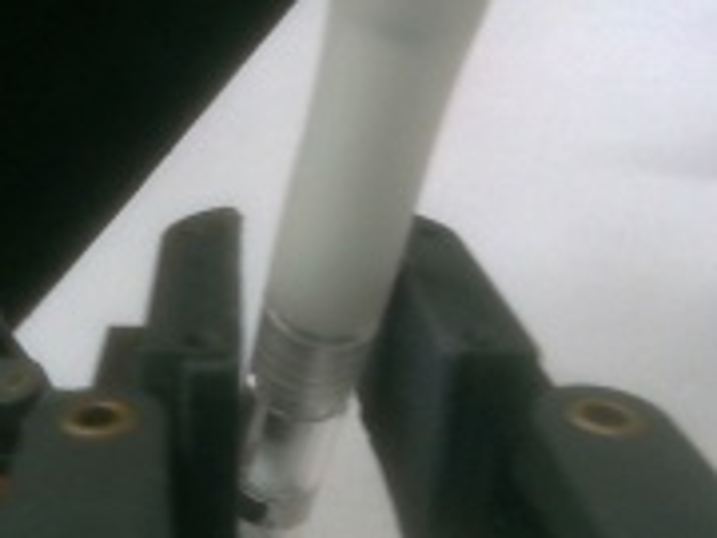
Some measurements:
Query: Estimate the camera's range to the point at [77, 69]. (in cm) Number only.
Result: 107.0
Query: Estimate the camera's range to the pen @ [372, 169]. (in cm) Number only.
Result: 6.4
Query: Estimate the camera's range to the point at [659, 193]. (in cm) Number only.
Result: 25.9
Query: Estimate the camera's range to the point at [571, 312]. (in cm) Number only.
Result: 25.0
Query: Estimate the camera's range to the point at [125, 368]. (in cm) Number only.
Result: 7.9
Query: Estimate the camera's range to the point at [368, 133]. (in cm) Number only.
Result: 6.1
